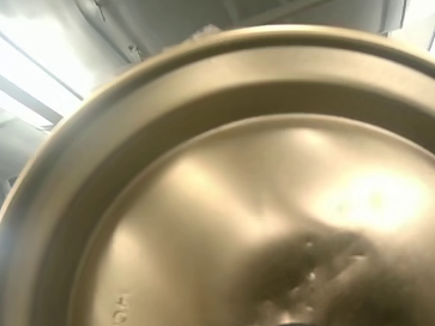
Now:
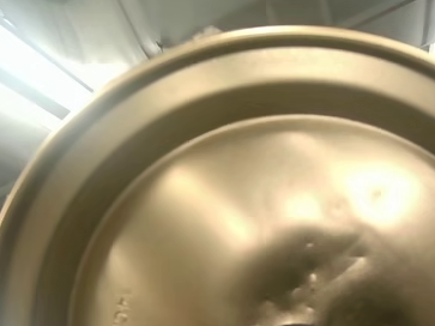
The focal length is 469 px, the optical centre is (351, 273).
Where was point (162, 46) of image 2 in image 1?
[101, 8]
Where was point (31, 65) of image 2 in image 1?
out of view
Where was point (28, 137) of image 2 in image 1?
out of view
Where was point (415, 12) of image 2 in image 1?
out of view
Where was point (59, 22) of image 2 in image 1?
out of view
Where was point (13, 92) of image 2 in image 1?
out of view
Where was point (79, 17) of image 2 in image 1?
out of view
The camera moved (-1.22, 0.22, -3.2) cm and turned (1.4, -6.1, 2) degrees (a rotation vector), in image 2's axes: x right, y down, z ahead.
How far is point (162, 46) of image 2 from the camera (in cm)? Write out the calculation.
Same point in image 1: (101, 8)
Lens distortion: too large to triangulate
Depth ≈ 195.0 cm
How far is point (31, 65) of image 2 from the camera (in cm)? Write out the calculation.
Same point in image 1: out of view, so can't triangulate
Depth ≈ 157.4 cm
